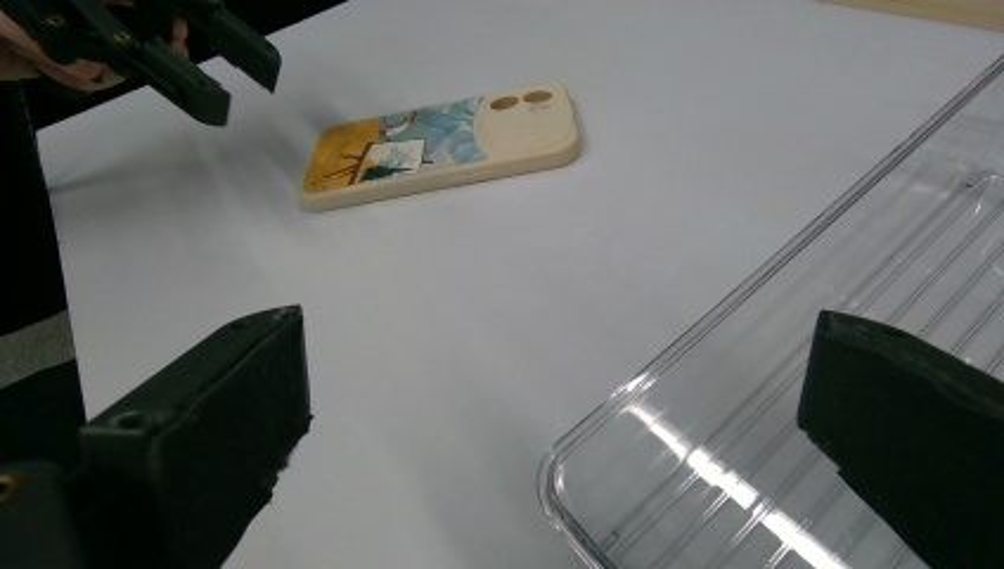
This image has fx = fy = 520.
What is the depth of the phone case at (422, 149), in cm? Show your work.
Real span: about 16.5 cm
Edges: (307, 171), (575, 120)
Apparent span = sqrt((575 - 307)^2 + (171 - 120)^2) = 273 px
Distance = focal length * real span / apparent span = 520 * 16.5 / 273 = 31.4 cm
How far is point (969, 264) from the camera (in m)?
0.199
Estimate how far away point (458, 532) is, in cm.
17.1
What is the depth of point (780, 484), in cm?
16.1
